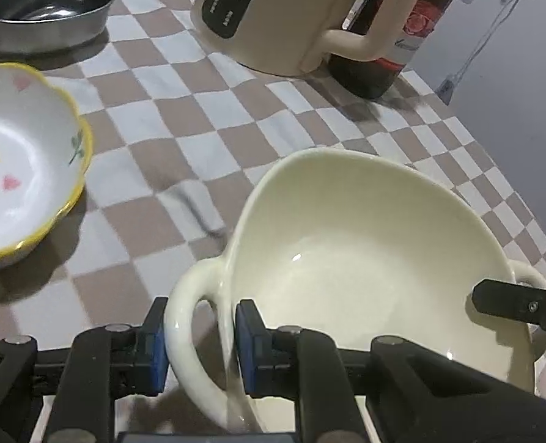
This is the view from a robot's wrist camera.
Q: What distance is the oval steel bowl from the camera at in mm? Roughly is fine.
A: 326 millimeters
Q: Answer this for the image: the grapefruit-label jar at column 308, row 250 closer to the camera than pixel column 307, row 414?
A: There isn't a grapefruit-label jar in this view.
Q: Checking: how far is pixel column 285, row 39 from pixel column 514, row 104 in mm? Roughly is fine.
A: 405 millimeters
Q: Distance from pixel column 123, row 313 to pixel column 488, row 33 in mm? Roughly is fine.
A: 607 millimeters
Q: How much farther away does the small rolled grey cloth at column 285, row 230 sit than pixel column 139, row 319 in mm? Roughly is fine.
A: This photo doesn't show any small rolled grey cloth.
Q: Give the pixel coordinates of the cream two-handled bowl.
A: column 361, row 263
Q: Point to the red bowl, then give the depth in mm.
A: This image doesn't seem to have a red bowl in it.
